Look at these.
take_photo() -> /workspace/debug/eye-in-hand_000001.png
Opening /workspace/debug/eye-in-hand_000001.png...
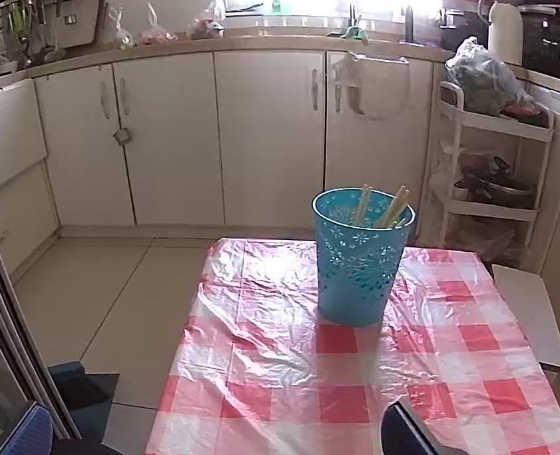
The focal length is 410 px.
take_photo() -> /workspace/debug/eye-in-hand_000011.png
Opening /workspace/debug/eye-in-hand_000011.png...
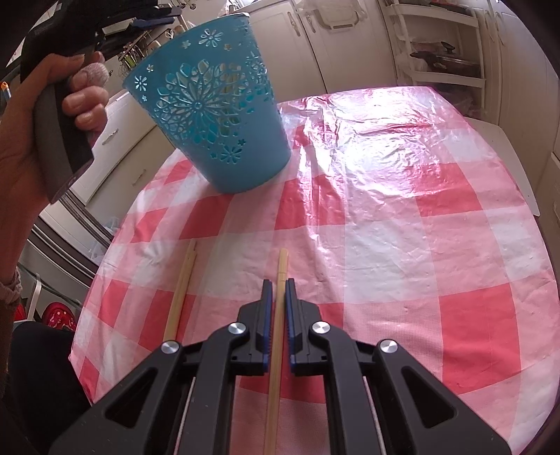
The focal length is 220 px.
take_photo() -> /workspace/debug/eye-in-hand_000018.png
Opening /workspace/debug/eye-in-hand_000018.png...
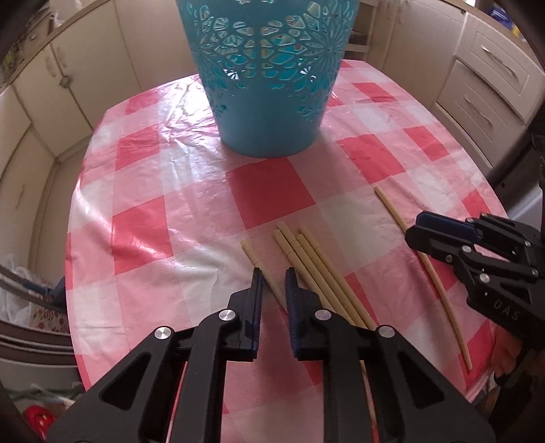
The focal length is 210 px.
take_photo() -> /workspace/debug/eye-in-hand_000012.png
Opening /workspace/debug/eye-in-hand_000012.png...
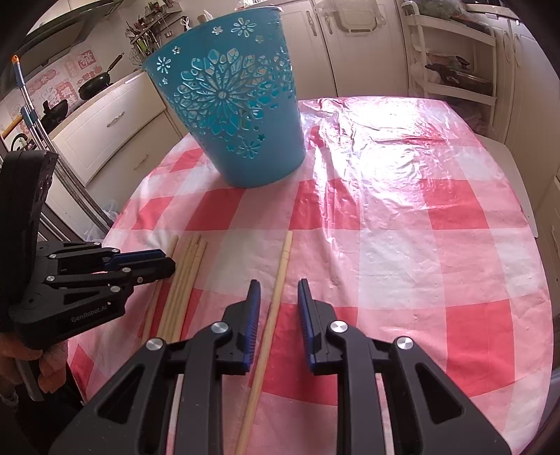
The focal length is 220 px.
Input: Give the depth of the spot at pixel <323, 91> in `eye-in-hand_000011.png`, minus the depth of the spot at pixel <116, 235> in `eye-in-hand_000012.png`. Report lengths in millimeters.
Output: 652 millimeters
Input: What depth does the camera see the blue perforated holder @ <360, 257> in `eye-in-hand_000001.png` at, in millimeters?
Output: approximately 500 millimeters
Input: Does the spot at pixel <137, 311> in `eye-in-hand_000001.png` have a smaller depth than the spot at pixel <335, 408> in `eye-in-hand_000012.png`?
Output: no
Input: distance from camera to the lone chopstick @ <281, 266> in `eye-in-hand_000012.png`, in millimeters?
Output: approximately 147 millimeters
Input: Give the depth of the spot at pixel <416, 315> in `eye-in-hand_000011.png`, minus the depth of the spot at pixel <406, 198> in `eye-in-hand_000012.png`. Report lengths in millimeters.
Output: -57 millimeters
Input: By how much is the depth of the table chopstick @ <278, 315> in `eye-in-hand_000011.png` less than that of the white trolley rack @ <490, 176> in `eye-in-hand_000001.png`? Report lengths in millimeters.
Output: 1117 millimeters
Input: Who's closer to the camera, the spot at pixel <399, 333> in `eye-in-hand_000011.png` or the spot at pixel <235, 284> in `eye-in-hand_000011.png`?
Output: the spot at pixel <399, 333> in `eye-in-hand_000011.png`
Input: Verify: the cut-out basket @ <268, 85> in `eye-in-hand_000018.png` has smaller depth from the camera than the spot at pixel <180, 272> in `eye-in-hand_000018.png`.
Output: yes
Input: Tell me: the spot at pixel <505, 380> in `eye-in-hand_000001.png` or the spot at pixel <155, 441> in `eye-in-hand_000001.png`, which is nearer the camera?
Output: the spot at pixel <155, 441> in `eye-in-hand_000001.png`
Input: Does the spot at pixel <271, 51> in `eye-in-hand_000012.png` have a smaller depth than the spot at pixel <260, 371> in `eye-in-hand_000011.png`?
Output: no
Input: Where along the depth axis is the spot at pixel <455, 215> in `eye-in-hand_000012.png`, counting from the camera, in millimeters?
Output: approximately 123 millimeters
